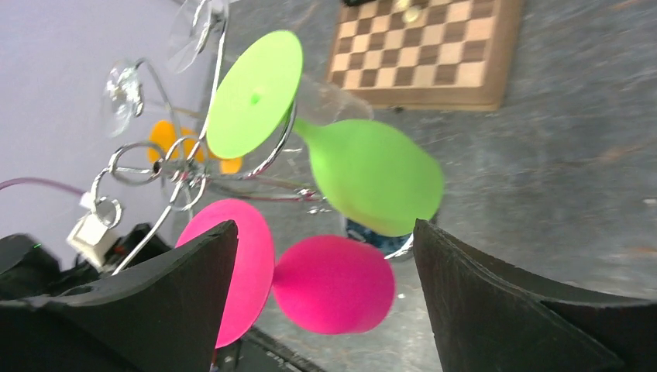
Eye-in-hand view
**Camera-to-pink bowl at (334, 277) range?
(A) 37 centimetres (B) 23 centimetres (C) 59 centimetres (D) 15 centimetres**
B

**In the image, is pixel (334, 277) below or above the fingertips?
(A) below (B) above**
A

